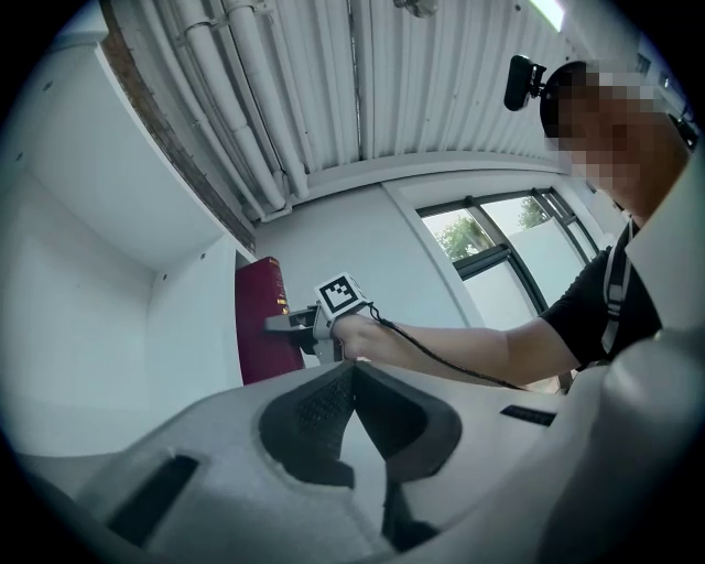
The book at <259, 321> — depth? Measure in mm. about 299 mm
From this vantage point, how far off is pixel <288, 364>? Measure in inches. about 10.5 in
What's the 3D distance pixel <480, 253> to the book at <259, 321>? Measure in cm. about 162.2 cm
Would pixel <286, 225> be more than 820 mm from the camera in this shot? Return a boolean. true
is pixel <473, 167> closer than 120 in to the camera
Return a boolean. true
